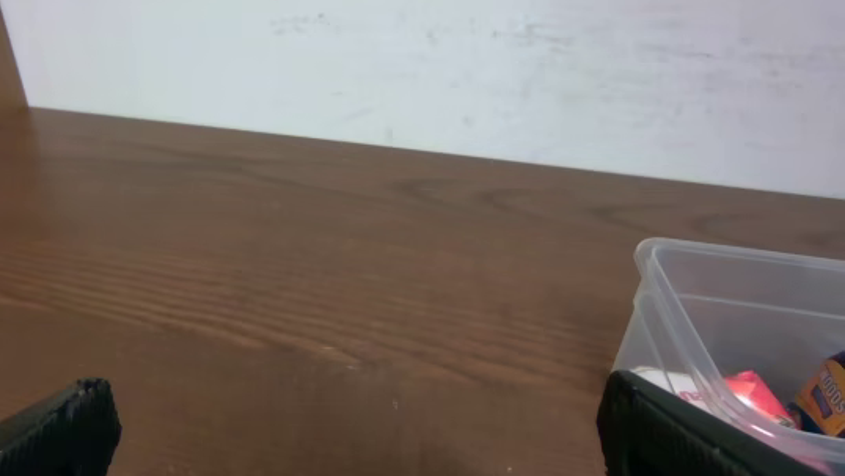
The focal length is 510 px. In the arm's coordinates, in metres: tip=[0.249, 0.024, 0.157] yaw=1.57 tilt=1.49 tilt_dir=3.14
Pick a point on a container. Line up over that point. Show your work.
Container: pixel (738, 313)
Where the gripper would land: below the picture
Gap right in the picture: about 0.246 m
Gap up in the picture: about 0.171 m
Picture right, in the arm's axes = (cos(yaw), sin(yaw)) = (cos(1.57), sin(1.57)) = (0.001, 1.000)
Picture up, in the arm's axes = (-sin(yaw), cos(yaw)) = (-1.000, 0.001)
Move = gap right * picture right + gap up * picture up = 0.246 * (0.001, 1.000) + 0.171 * (-1.000, 0.001) = (-0.171, 0.246) m
New position = tip + move = (0.249, 0.024) + (-0.171, 0.246) = (0.078, 0.270) m
Distance to move = sqrt((-0.171)^2 + 0.246^2) = 0.300 m
Lined up already (within 0.02 m)? 0.300 >= 0.02, so no
